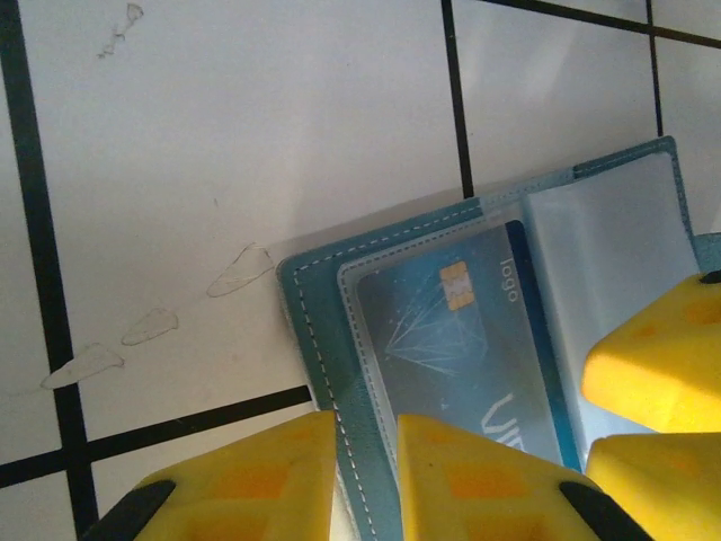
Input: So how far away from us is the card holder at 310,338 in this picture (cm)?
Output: approximately 9.6 centimetres
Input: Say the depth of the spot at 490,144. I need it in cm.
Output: approximately 12.8 centimetres
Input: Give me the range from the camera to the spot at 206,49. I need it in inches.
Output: approximately 3.6 inches
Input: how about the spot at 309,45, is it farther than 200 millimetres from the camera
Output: no
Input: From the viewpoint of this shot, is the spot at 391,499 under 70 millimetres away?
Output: no
